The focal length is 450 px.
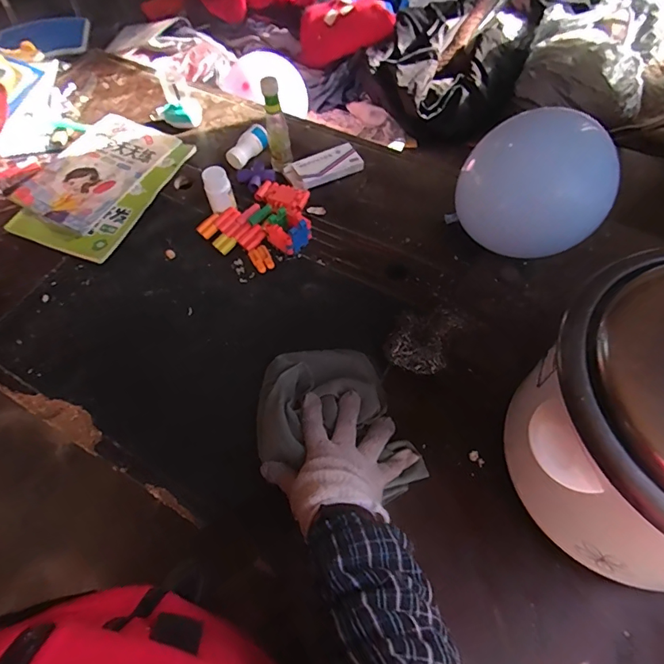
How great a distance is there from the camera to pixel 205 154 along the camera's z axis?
0.82m

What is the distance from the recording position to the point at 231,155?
2.585ft

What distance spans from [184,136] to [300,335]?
1.579 feet

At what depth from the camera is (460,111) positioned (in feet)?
3.42

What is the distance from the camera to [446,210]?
72.5cm

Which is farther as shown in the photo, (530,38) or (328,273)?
(530,38)

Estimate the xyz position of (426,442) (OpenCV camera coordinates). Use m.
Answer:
(0.116, 0.136, 0.551)

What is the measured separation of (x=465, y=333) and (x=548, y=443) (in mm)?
277

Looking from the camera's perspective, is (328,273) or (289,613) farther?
(328,273)

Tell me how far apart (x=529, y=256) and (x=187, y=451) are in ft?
1.78

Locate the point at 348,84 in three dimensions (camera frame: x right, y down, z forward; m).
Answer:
(0.041, -0.623, 1.129)

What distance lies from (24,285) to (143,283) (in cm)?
18.1

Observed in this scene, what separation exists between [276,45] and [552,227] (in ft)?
3.48

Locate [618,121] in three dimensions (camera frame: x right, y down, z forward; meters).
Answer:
(0.631, -0.463, 0.988)

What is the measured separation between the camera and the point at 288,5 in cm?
120.1

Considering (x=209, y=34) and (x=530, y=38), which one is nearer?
(x=530, y=38)

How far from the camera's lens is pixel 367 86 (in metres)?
1.11

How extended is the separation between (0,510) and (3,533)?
0.194ft

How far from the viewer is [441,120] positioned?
105.6 centimetres

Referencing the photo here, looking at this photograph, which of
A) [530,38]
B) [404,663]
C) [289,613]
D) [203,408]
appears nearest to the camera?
[404,663]

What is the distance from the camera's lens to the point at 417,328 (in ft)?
1.95

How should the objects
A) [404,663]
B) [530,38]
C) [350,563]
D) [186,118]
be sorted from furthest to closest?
[530,38]
[186,118]
[350,563]
[404,663]

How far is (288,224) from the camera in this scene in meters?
0.69
